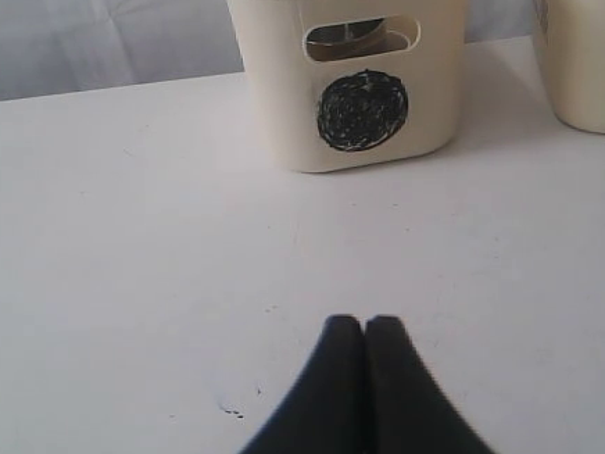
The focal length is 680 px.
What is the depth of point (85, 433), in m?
0.334
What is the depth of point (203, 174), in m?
0.545
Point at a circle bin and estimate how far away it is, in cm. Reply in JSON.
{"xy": [336, 108], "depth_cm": 48.6}
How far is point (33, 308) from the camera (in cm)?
42.1
